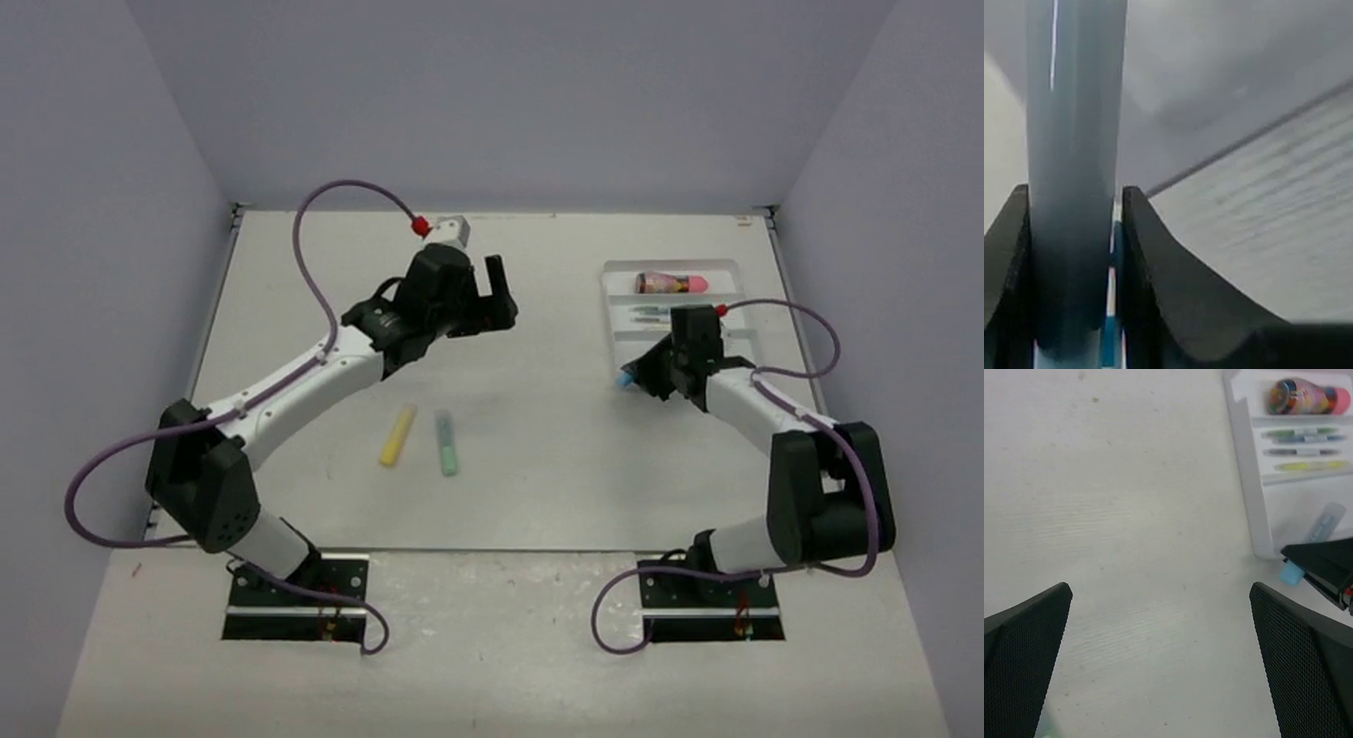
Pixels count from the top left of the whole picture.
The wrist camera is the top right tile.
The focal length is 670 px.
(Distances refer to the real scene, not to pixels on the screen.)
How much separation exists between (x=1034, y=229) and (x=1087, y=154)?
0.064 ft

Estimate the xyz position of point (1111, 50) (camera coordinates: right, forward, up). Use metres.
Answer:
(-0.008, 0.091, 0.019)

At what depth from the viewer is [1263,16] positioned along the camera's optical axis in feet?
0.522

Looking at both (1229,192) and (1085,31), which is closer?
(1085,31)

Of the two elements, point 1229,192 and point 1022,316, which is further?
point 1229,192

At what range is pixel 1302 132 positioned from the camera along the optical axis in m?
0.171

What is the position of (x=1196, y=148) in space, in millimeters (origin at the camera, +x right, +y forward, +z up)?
(7, 187, 10)

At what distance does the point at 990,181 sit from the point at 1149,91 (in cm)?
8.2

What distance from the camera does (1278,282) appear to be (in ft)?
0.650

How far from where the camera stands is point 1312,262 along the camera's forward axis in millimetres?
189

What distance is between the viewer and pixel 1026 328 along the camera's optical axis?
0.079 m

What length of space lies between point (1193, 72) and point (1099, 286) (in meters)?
0.078

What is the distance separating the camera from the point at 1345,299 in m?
0.191

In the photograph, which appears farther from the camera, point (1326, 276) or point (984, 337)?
point (1326, 276)

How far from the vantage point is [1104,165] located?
0.336ft

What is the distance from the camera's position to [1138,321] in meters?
0.079

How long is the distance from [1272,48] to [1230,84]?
0.015 m
